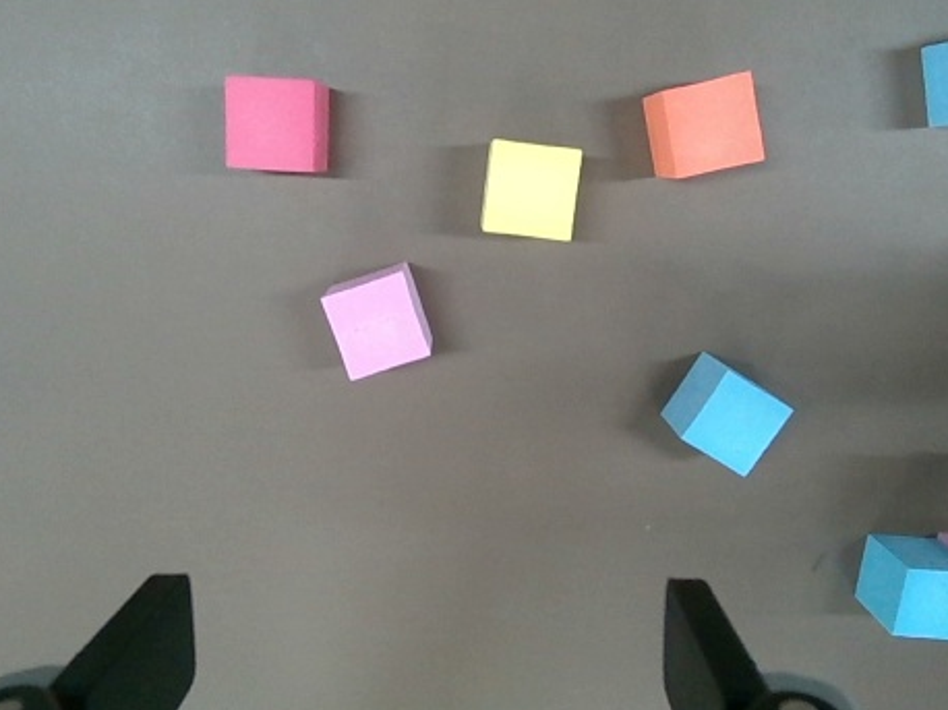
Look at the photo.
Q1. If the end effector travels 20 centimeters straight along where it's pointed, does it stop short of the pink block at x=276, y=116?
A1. Yep.

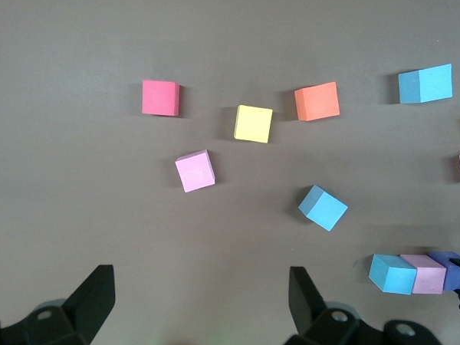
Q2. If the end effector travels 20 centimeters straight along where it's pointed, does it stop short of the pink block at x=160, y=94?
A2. Yep.

